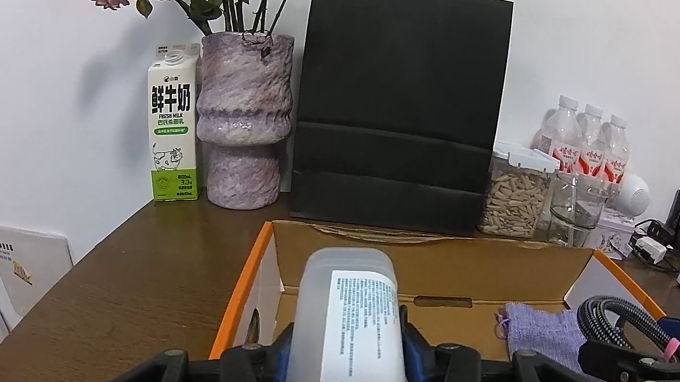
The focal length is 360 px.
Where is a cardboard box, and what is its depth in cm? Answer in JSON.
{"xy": [453, 284], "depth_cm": 32.4}
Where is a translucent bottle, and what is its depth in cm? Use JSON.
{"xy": [590, 160], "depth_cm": 48.9}
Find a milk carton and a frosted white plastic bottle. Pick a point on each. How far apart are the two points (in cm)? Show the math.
Milk carton: pixel (173, 69), depth ≈ 40.4 cm
Frosted white plastic bottle: pixel (345, 378), depth ≈ 10.1 cm
Gap in the image plane ≈ 37.1 cm
Depth gap = 40.4 - 10.1 = 30.3 cm
Straight-line distance = sqrt(gap in the image plane^2 + depth gap^2) = sqrt(37.1^2 + 30.3^2) = 47.9 cm
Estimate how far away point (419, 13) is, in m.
0.36
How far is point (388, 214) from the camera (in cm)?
47.0
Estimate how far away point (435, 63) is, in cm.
38.8
